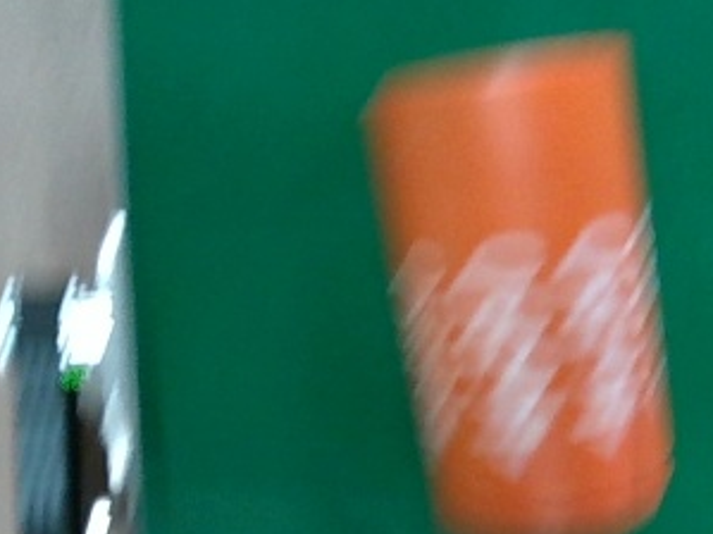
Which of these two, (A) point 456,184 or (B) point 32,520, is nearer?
(A) point 456,184

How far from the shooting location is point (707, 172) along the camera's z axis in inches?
7.38

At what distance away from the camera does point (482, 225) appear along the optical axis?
16.3 cm

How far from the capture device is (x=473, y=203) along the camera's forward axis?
0.534ft

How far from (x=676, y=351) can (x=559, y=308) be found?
46 mm

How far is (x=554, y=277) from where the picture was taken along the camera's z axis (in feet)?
0.529

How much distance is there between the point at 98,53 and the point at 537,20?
11.4 centimetres

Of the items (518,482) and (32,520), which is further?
(32,520)

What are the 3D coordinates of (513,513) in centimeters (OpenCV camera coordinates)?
(3.0, 4.7, 17.1)

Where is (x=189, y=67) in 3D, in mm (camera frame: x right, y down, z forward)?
(-29, -35, 173)

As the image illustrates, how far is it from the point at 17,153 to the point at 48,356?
58 millimetres

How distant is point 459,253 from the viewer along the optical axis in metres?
0.166

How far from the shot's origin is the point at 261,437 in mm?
183

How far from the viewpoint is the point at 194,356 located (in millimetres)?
179

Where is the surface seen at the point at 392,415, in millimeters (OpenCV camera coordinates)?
(7, 30, 186)

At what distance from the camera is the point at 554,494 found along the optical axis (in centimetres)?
16.8

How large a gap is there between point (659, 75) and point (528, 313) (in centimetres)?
6.0

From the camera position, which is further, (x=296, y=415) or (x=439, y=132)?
(x=296, y=415)

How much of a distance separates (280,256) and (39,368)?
6.6 centimetres

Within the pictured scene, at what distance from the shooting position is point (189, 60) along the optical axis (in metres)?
0.172

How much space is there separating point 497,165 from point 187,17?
0.061m
